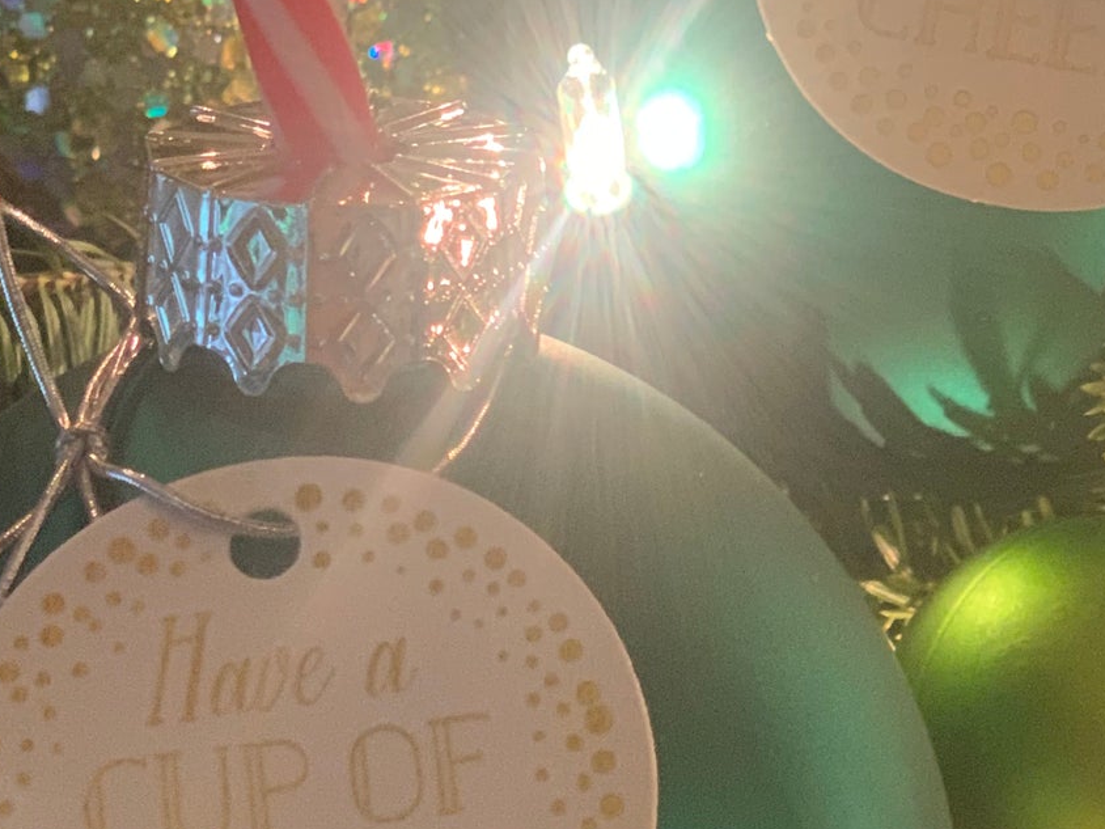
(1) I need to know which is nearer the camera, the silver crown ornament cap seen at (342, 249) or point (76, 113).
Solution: silver crown ornament cap seen at (342, 249)
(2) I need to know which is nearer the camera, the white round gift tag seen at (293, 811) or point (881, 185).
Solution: white round gift tag seen at (293, 811)
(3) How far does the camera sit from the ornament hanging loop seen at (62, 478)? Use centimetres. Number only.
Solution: 19.3
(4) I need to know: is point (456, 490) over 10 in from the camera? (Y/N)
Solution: N
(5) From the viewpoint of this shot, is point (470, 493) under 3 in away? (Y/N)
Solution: N
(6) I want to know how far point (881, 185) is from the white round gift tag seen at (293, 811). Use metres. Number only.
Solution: 0.080
